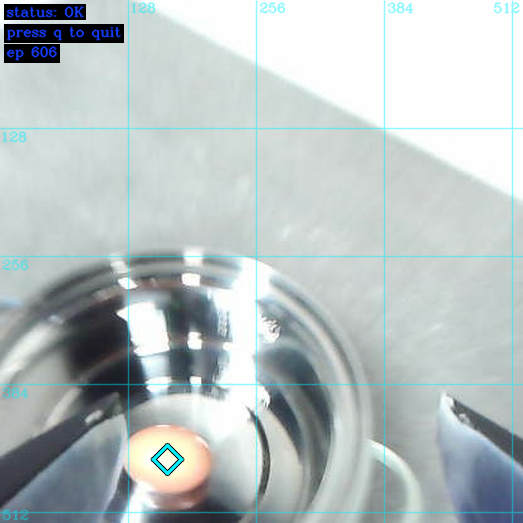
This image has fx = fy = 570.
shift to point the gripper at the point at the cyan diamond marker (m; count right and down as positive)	(-0.077, +0.169)
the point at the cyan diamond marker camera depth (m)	0.387
